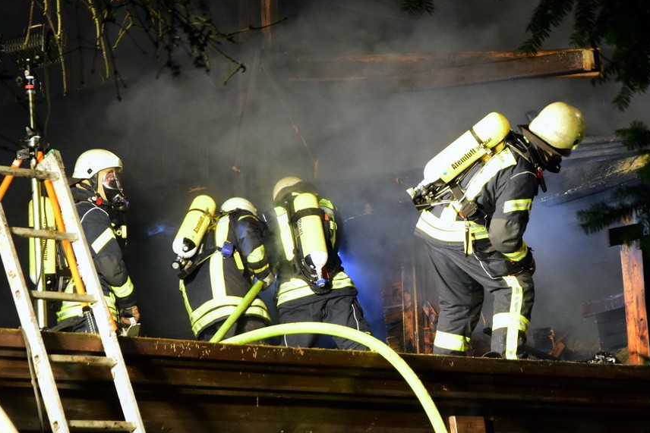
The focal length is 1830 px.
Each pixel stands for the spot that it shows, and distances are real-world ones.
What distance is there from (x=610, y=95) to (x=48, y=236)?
1112 cm

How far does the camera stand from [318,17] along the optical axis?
18.0 metres

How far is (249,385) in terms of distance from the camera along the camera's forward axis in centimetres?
799

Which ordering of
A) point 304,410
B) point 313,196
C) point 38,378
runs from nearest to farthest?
point 38,378, point 304,410, point 313,196

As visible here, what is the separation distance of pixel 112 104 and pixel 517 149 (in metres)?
6.39

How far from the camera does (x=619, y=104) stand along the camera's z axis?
6848mm

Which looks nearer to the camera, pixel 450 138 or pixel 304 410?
pixel 304 410

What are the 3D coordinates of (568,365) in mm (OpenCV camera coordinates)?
(1264, 777, 9470)

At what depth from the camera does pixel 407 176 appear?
1681 cm

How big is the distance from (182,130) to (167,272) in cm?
149

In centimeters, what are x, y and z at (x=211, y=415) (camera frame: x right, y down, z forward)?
(-49, 87, 795)

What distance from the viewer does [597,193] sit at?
1496 centimetres

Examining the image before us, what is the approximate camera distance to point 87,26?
18.0 m

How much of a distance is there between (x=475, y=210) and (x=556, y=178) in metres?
4.46

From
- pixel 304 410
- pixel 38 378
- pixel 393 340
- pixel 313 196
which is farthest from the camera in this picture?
pixel 393 340

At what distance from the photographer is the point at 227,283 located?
1373 cm

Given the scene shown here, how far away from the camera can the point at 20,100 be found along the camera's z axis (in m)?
12.1

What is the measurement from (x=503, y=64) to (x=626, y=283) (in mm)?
3401

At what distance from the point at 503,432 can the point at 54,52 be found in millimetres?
7956

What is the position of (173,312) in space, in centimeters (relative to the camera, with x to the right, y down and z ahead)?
(-149, 94, 1793)

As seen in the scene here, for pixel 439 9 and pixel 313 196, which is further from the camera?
pixel 439 9

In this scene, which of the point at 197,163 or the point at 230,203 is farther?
the point at 197,163

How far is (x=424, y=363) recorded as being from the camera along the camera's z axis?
28.6 feet
